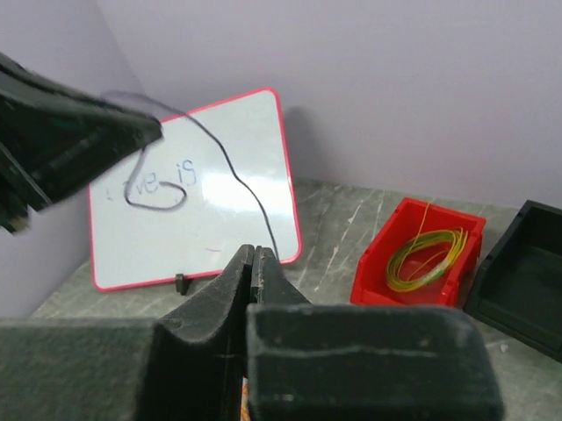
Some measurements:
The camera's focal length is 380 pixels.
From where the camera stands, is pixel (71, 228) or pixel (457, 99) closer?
Pixel (457, 99).
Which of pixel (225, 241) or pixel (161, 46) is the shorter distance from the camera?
Pixel (225, 241).
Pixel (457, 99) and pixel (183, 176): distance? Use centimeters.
About 46.2 cm.
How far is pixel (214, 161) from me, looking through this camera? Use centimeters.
About 66.5 cm.
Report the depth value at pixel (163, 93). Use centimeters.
About 86.1 cm.
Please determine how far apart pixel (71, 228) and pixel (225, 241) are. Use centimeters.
About 37.6 cm.
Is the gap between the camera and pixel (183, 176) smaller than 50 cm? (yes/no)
No.
